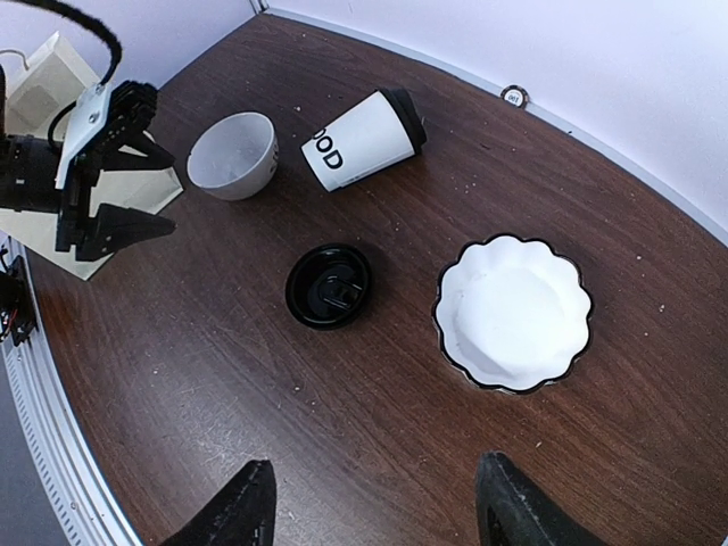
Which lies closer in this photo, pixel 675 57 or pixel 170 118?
pixel 675 57

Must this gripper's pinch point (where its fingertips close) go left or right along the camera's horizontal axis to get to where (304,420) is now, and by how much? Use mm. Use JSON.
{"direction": "left", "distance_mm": 63}

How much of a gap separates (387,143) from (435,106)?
5.60 inches

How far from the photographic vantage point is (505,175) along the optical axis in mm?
409

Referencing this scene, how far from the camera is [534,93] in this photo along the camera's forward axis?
45.1 centimetres

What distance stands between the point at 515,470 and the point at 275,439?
0.311 metres

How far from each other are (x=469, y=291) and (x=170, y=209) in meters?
0.410

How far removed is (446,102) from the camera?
1.539 feet

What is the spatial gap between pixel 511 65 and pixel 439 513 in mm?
525

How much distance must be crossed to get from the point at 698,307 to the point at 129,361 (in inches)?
25.79

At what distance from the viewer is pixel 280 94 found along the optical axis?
0.540m

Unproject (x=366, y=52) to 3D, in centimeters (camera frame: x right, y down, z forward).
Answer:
(-0.5, -34.4, 54.7)

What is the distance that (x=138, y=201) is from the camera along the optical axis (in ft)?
1.470

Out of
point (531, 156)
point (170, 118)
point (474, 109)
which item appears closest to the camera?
point (531, 156)

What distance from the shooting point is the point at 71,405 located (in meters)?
0.393

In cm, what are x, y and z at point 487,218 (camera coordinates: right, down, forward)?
(12.3, -5.4, 39.1)

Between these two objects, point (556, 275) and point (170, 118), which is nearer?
point (556, 275)

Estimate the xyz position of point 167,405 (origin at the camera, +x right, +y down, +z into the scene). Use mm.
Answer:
(-224, 150, 371)

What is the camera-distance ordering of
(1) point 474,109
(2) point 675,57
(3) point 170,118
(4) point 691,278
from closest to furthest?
(2) point 675,57, (4) point 691,278, (1) point 474,109, (3) point 170,118

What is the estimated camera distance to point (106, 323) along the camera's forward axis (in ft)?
1.422

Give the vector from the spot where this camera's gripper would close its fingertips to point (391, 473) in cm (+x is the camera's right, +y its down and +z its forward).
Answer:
(1.8, 12.5, 21.6)

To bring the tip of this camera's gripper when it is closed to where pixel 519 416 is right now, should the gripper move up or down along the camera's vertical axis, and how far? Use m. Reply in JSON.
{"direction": "down", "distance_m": 0.075}

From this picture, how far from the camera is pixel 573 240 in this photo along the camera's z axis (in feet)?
1.188

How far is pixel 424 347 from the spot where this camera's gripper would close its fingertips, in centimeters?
26.3

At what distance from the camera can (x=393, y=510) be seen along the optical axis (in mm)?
294

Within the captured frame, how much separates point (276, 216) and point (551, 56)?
0.387 m

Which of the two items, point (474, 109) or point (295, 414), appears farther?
point (474, 109)
